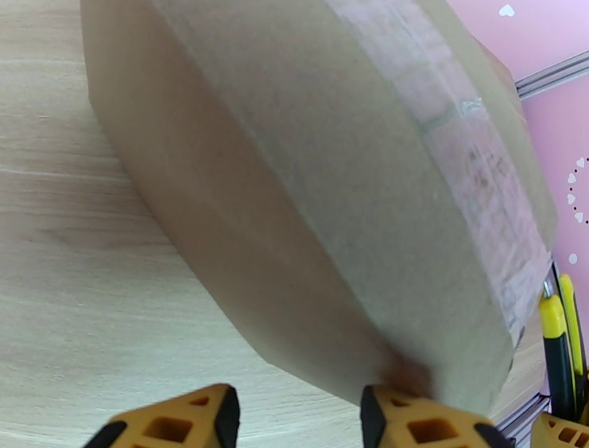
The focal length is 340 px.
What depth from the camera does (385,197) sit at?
0.223 ft

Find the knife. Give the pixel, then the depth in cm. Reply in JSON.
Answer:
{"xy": [559, 336], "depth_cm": 10.9}

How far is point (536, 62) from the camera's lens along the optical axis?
54.3 cm

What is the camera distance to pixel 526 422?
0.39 metres

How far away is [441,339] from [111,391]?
19.5 cm

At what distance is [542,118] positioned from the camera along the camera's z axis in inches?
23.43

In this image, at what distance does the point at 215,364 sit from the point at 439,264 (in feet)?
0.58

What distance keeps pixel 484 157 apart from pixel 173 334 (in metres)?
0.19

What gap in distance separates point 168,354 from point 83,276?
2.89 inches

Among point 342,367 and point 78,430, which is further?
point 78,430

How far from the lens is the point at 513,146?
102mm

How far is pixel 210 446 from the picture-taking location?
0.06 metres

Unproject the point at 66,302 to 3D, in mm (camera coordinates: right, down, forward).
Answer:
(-141, 47, 164)

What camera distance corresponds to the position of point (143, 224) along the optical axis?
0.20 metres

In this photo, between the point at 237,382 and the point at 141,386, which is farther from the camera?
the point at 237,382

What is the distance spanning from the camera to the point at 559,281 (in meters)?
0.12

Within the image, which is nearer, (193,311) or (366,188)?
(366,188)

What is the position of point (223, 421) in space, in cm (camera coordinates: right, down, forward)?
(-1.8, 5.0, 7.2)
